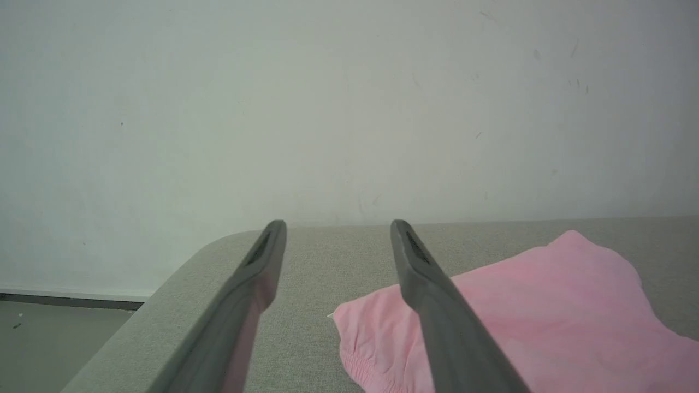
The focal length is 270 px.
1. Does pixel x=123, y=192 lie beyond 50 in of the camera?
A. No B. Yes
A
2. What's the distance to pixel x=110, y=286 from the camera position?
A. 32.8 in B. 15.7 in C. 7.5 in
A
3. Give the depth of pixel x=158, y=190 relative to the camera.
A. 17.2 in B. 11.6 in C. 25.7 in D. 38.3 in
C
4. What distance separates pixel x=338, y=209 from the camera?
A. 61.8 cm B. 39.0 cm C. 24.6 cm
A
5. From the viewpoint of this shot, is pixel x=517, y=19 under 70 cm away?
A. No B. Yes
B
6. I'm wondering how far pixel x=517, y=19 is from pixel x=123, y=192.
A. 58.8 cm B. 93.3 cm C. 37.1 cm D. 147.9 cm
B
